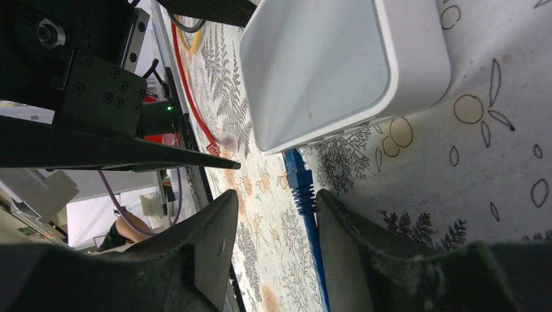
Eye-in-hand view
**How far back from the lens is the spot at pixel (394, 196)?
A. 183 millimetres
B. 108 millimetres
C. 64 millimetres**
B

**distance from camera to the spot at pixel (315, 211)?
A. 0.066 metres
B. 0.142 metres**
B

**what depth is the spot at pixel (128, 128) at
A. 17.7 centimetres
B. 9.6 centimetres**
A

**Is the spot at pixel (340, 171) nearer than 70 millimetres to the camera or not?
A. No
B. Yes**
A

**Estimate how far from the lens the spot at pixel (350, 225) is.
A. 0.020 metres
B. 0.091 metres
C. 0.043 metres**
B

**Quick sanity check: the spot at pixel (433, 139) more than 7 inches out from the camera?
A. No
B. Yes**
A

